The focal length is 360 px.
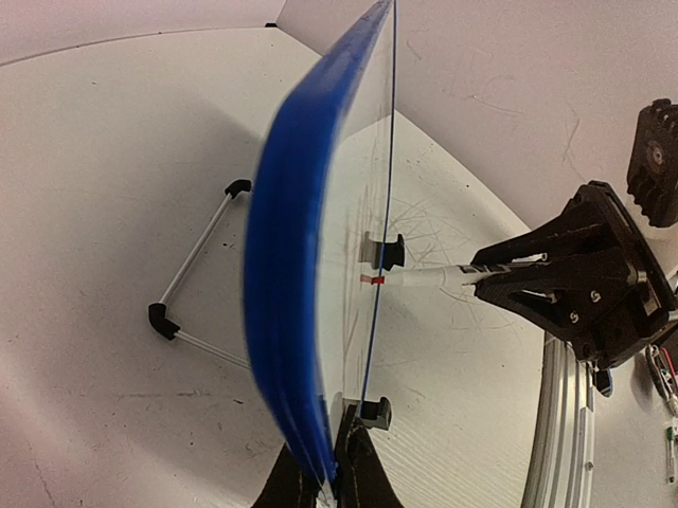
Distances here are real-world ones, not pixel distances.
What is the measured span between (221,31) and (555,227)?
615mm

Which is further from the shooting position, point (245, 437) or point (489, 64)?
point (489, 64)

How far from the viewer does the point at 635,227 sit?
0.487 ft

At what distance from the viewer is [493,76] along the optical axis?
1.831 ft

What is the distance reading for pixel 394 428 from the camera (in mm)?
243

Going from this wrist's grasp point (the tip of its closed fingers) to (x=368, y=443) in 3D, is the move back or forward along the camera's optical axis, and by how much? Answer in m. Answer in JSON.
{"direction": "back", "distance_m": 0.017}

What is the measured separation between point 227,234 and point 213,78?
0.267m

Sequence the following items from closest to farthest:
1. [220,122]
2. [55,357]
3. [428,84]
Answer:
[55,357] < [220,122] < [428,84]

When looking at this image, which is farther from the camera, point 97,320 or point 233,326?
point 233,326

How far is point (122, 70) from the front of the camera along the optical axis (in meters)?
0.355

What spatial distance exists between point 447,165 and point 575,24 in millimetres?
360

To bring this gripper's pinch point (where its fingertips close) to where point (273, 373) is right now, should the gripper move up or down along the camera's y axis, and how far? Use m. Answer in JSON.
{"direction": "up", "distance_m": 0.035}

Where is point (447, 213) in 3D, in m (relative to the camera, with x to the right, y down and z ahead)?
(0.163, -0.048, 0.482)

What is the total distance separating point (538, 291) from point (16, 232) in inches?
13.18

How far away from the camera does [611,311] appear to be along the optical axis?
0.152m

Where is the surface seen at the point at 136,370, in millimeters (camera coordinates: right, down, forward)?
(-116, 74, 187)

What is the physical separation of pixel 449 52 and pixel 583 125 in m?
0.280

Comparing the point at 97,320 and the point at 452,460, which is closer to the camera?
the point at 97,320

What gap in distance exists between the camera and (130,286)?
217 millimetres

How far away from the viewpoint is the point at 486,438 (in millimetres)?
271

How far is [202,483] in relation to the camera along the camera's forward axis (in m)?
0.165

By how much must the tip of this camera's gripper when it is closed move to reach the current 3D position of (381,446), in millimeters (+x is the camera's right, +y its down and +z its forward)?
(37, 90, 135)

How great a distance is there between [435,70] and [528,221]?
0.345m

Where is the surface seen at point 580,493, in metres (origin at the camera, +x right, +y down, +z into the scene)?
(0.263, 0.259, 0.254)

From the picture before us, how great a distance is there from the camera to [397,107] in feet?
2.207

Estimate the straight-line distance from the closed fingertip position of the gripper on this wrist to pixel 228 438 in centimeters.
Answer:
12.9

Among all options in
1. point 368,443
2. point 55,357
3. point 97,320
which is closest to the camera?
point 368,443
